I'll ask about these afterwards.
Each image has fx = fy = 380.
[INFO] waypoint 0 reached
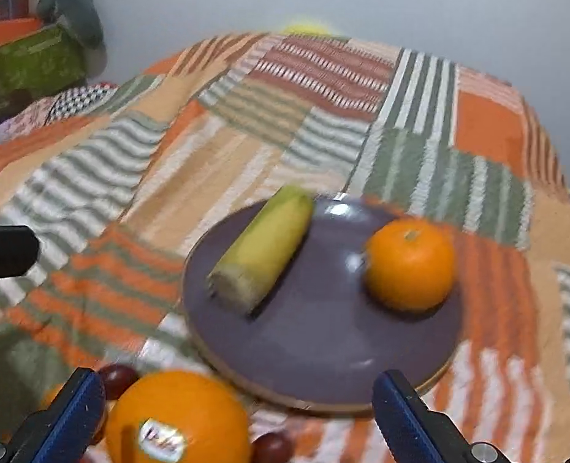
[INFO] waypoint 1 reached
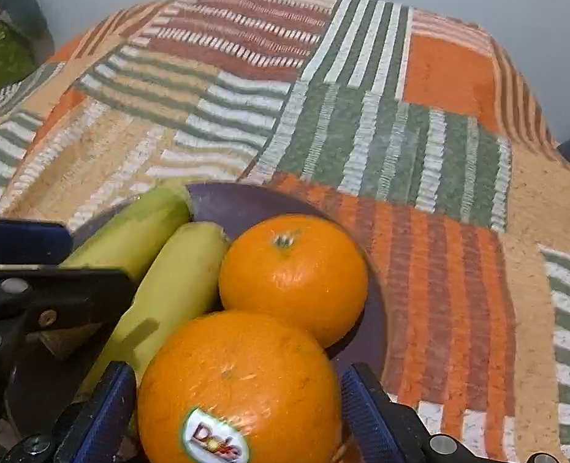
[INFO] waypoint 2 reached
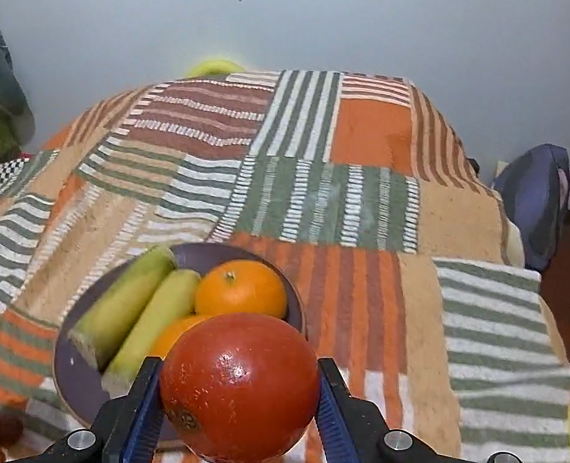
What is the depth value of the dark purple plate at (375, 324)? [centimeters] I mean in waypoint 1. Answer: I'd say 16.1 centimetres.
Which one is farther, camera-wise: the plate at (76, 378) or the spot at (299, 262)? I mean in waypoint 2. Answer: The spot at (299, 262), by depth.
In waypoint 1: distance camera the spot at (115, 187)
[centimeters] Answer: 26.3 centimetres, roughly.
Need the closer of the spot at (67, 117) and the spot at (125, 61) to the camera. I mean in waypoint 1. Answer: The spot at (67, 117), I think.
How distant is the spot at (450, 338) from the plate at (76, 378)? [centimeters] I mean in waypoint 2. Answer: Approximately 28.4 centimetres.
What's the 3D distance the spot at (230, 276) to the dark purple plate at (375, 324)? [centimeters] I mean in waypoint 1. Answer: I get 6.7 centimetres.
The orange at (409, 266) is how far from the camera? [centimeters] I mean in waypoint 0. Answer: That's 22.5 centimetres.
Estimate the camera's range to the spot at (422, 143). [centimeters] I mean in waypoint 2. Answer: About 52.6 centimetres from the camera.
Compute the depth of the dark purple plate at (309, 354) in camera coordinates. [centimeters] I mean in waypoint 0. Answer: 21.4 centimetres from the camera.
